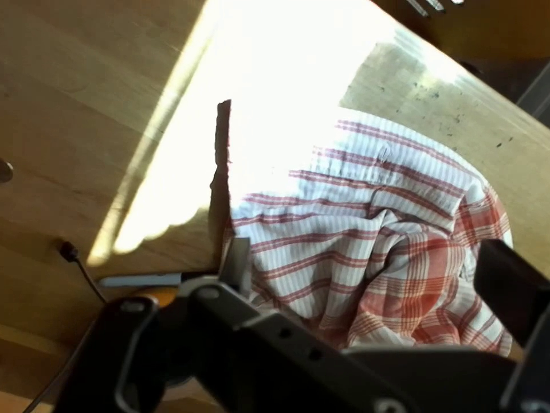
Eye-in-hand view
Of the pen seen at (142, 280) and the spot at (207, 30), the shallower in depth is the spot at (207, 30).
